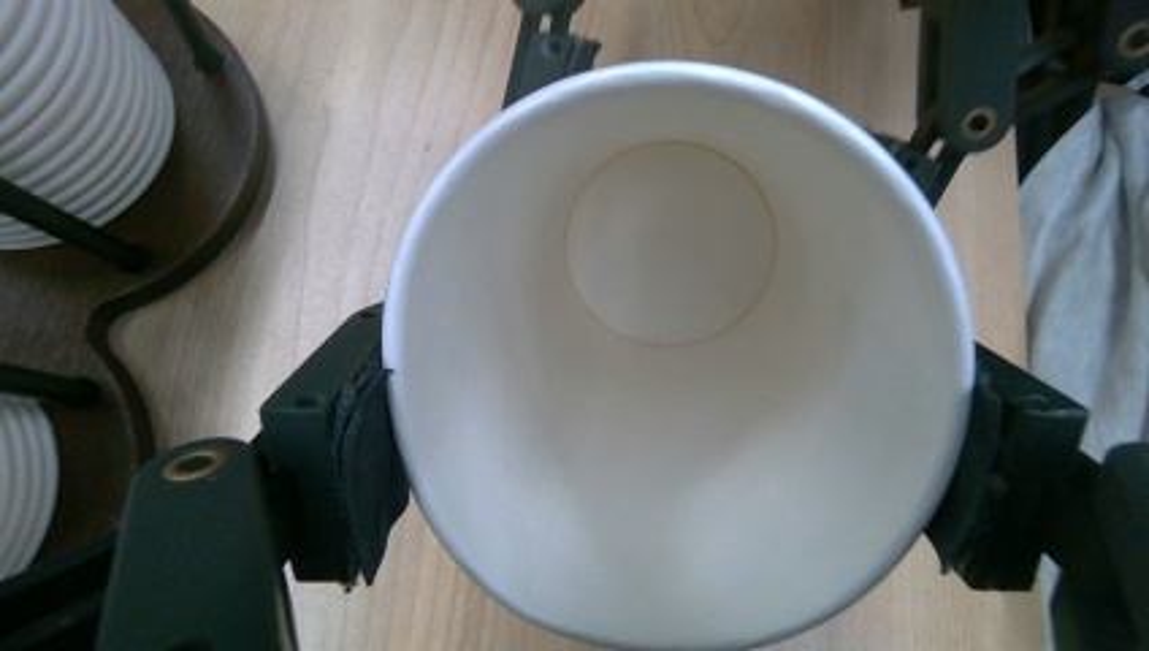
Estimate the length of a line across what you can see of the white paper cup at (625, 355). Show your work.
Physical size ~ 6.7 cm
Edges: (386, 355), (971, 355)
Apparent size = 971 - 386 = 585 px
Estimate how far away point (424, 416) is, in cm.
7.6
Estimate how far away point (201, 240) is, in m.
0.165
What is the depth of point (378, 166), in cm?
18.8
